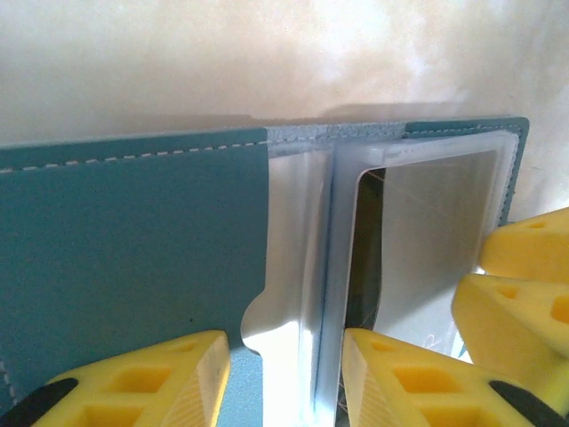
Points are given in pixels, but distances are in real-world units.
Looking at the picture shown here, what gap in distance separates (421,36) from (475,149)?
0.133 ft

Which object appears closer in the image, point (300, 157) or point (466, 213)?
point (300, 157)

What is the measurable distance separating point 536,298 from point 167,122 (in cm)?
9.2

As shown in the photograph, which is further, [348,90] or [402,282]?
[402,282]

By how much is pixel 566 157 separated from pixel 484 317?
4.01 inches

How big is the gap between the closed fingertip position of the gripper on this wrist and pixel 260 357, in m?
0.008

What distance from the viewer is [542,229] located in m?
0.106

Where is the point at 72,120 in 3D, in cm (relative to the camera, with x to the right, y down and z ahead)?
(-3.7, -1.7, 6.2)

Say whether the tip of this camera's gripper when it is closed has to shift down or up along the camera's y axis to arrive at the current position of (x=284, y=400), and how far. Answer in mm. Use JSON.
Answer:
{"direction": "down", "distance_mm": 24}

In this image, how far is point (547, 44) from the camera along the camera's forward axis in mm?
114

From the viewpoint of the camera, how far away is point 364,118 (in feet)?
0.298

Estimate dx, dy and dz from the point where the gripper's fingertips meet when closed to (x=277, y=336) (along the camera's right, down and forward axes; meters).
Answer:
(-0.001, 0.000, 0.006)

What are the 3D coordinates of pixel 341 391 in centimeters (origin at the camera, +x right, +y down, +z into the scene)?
(2.0, 5.5, 10.9)

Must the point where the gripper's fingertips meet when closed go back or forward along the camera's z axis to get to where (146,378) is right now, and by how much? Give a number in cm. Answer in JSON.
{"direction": "back", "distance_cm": 2.2}

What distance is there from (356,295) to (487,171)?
0.212 feet

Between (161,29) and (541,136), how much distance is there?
0.140 metres

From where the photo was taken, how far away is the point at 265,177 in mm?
79

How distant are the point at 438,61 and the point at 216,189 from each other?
2.82 inches

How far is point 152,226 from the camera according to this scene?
69 mm

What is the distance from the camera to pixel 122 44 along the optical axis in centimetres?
6.1

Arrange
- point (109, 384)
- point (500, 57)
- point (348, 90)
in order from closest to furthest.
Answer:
point (109, 384)
point (348, 90)
point (500, 57)

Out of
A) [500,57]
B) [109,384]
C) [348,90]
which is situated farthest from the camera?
[500,57]

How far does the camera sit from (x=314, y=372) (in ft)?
0.362

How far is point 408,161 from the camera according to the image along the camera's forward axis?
0.093 m

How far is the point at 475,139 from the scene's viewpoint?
109 mm

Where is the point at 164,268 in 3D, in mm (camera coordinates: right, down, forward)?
(-24, 11, 73)

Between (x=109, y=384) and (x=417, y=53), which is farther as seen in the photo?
(x=417, y=53)
